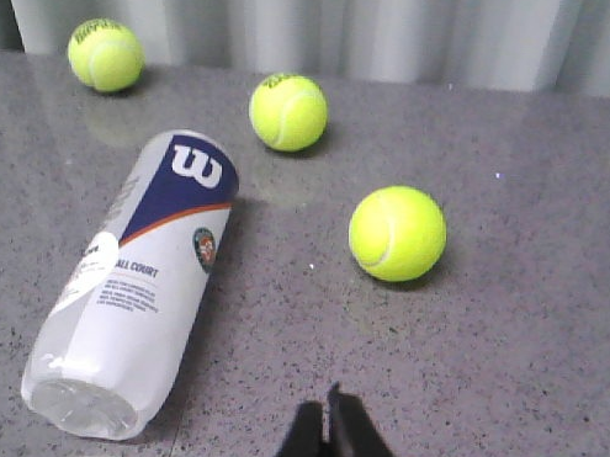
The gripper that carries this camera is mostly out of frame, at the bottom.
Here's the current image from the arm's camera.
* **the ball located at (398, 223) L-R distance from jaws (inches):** 1.8 right
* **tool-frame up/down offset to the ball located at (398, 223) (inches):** 1.4 down
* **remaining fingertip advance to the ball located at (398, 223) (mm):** 286
